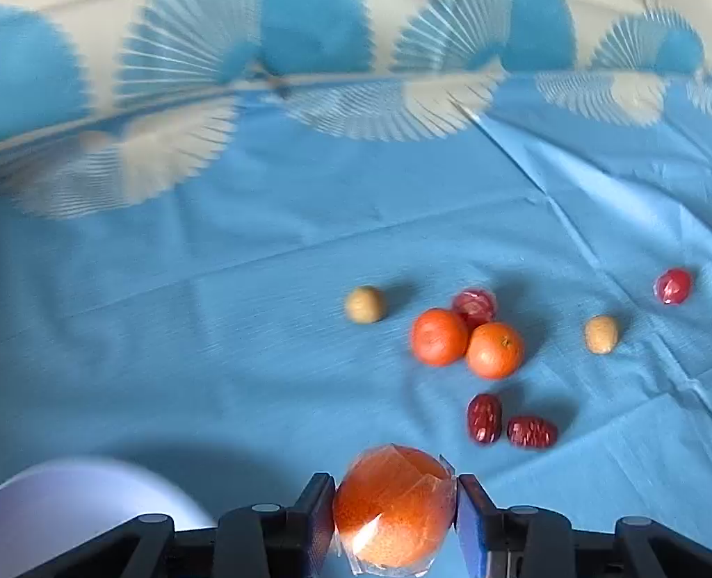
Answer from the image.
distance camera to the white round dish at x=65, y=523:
23.6 centimetres.
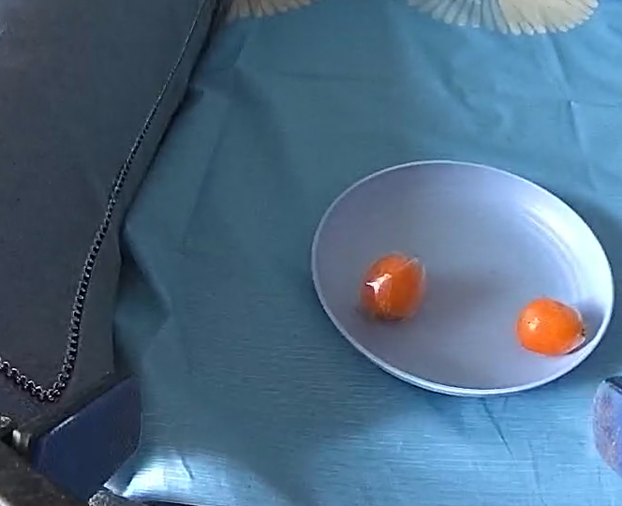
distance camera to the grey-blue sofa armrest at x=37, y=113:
37.8 centimetres.
